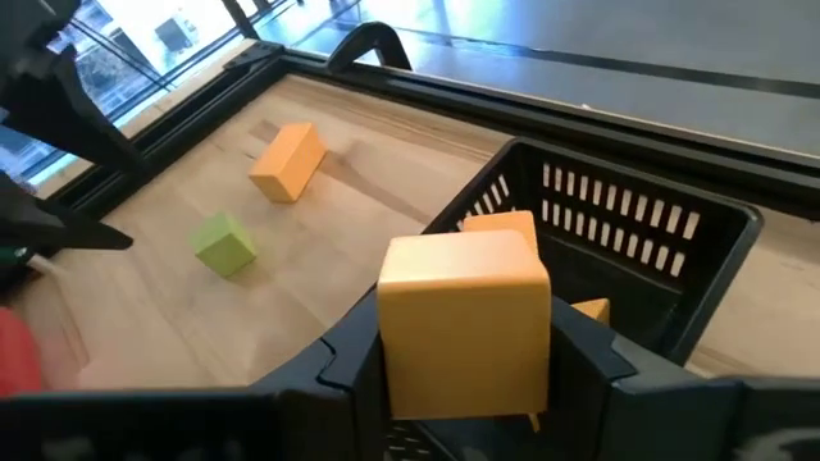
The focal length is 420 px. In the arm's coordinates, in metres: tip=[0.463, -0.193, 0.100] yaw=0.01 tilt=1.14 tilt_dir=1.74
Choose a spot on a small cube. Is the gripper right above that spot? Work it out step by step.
Small cube: pixel (463, 288)
Where the gripper would land: (458, 302)
Offset right in the image ≈ 0.008 m
Offset up in the image ≈ -0.017 m (as if seen from straight overhead; perspective puts the point's pixel above the landing spot)
Image right, in the arm's axes = (cos(yaw), sin(yaw)) = (cos(0.01), sin(0.01)) = (1.000, 0.010)
Image up, in the arm's axes = (-sin(yaw), cos(yaw)) = (-0.010, 1.000)
Move = offset right * image right + offset up * image up = 0.008 * (1.000, 0.010) + (-0.017) * (-0.010, 1.000) = (0.008, -0.017) m
Target = tip + move = (0.463, -0.193) + (0.008, -0.017) = (0.471, -0.210) m
Distance to move = sqrt(0.008^2 + (-0.017)^2) = 0.019 m
Lined up (within 0.02 m)? 0.019 < 0.02, so yes
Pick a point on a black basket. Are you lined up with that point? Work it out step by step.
Black basket: pixel (645, 238)
Where the gripper would land: (458, 302)
Offset right in the image ≈ 0.075 m
Offset up in the image ≈ 0.072 m
Image right, in the arm's axes = (cos(yaw), sin(yaw)) = (cos(0.01), sin(0.01)) = (1.000, 0.010)
Image up, in the arm's axes = (-sin(yaw), cos(yaw)) = (-0.010, 1.000)
Move = offset right * image right + offset up * image up = 0.075 * (1.000, 0.010) + 0.072 * (-0.010, 1.000) = (0.074, 0.073) m
Target = tip + move = (0.463, -0.193) + (0.074, 0.073) = (0.537, -0.120) m
Distance to move = sqrt(0.074^2 + 0.073^2) = 0.104 m
Lined up (within 0.02 m)? 0.104 >= 0.02, so no
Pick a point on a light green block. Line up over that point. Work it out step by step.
Light green block: pixel (221, 241)
Where the gripper would land: (458, 302)
Offset right in the image ≈ -0.176 m
Offset up in the image ≈ 0.128 m
Image right, in the arm's axes = (cos(yaw), sin(yaw)) = (cos(0.01), sin(0.01)) = (1.000, 0.010)
Image up, in the arm's axes = (-sin(yaw), cos(yaw)) = (-0.010, 1.000)
Move = offset right * image right + offset up * image up = -0.176 * (1.000, 0.010) + 0.128 * (-0.010, 1.000) = (-0.177, 0.126) m
Target = tip + move = (0.463, -0.193) + (-0.177, 0.126) = (0.286, -0.067) m
Distance to move = sqrt((-0.177)^2 + 0.126^2) = 0.217 m
Lined up before moving (within 0.02 m)? 0.217 >= 0.02, so no
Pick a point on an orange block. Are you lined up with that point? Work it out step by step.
Orange block: pixel (286, 165)
Where the gripper would land: (458, 302)
Offset right in the image ≈ -0.141 m
Offset up in the image ≈ 0.195 m
Image right, in the arm's axes = (cos(yaw), sin(yaw)) = (cos(0.01), sin(0.01)) = (1.000, 0.010)
Image up, in the arm's axes = (-sin(yaw), cos(yaw)) = (-0.010, 1.000)
Move = offset right * image right + offset up * image up = -0.141 * (1.000, 0.010) + 0.195 * (-0.010, 1.000) = (-0.143, 0.194) m
Target = tip + move = (0.463, -0.193) + (-0.143, 0.194) = (0.320, 0.001) m
Distance to move = sqrt((-0.143)^2 + 0.194^2) = 0.241 m
Lined up (within 0.02 m)? 0.241 >= 0.02, so no
